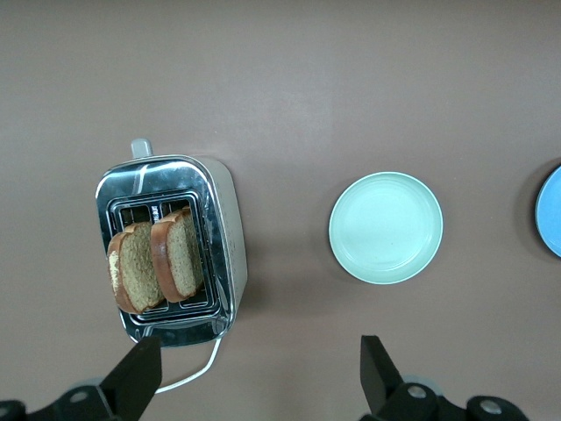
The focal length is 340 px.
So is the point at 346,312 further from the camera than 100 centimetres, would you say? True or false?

false

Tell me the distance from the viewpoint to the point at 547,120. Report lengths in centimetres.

58.2 centimetres

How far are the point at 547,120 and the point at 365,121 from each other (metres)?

0.316 metres

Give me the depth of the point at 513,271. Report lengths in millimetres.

622 millimetres

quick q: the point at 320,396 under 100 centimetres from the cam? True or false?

true

